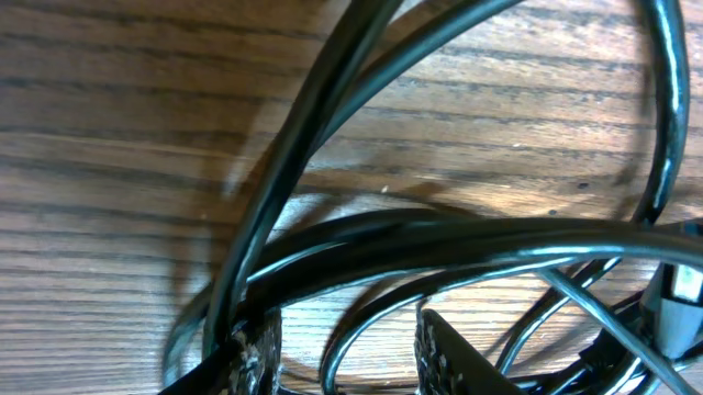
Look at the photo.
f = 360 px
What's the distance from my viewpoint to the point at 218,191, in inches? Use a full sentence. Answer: The point at 218,191 sits 2.7in from the camera.
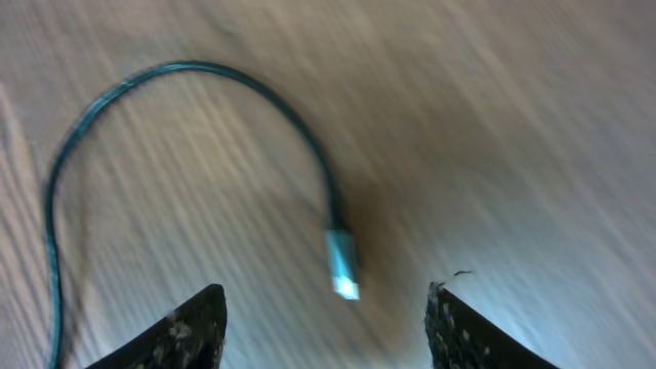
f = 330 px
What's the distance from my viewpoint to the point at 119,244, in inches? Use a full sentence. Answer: The point at 119,244 sits 6.3in from the camera.
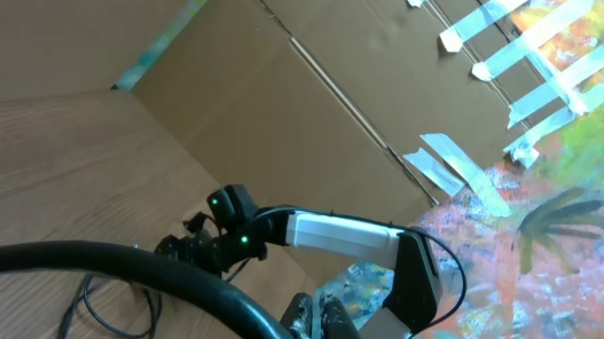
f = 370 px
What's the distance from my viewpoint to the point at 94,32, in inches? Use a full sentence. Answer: The point at 94,32 sits 30.3in from the camera.
